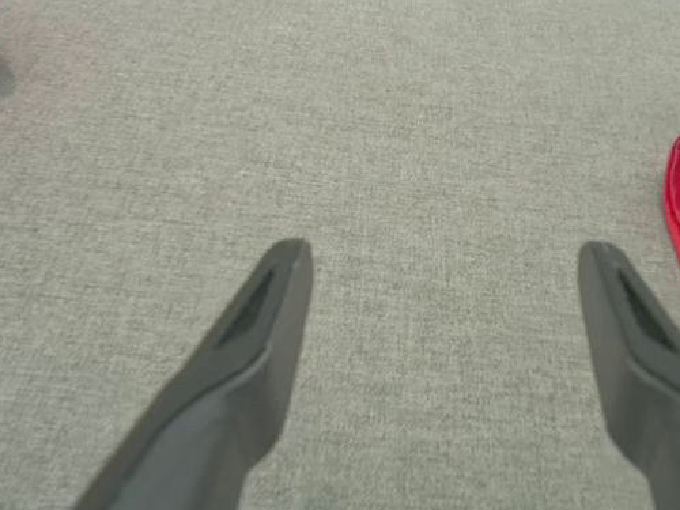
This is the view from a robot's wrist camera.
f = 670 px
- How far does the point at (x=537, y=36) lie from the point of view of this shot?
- approximately 28.1cm
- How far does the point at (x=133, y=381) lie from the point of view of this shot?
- approximately 16.7cm
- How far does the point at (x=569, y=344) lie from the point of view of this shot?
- approximately 17.5cm
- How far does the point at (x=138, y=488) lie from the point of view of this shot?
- approximately 6.8cm
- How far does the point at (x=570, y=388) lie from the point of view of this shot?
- approximately 16.8cm
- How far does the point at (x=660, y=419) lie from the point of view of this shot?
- approximately 7.5cm
